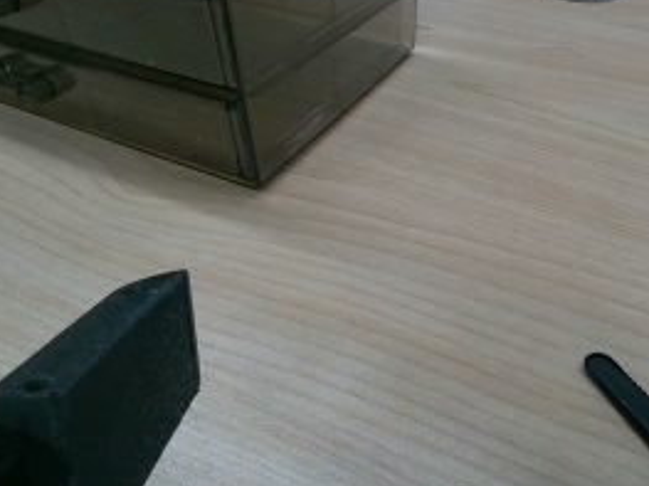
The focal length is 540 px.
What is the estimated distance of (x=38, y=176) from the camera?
0.218 meters

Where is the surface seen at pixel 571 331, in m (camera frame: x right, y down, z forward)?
(0.069, 0.025, 0.143)

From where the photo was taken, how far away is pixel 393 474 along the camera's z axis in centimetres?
11.9

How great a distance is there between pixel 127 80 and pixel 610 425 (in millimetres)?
191

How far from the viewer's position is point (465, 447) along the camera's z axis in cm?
12.2

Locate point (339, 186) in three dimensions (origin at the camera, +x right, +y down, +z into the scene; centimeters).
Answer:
(0.6, -2.1, 19.9)

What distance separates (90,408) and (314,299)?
0.098m

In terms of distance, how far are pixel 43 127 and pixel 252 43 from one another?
12.4 cm

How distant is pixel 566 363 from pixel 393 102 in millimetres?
147

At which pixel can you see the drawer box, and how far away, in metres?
(169, 48), 0.180 metres

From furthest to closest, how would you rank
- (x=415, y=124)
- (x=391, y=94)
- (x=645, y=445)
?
(x=391, y=94) > (x=415, y=124) > (x=645, y=445)

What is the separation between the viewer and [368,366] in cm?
14.1

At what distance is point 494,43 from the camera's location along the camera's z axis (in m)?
0.282

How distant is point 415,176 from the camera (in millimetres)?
200

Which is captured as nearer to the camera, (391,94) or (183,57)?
(183,57)

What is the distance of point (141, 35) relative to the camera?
0.604 feet

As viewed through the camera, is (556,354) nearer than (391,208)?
Yes

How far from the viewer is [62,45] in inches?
8.33
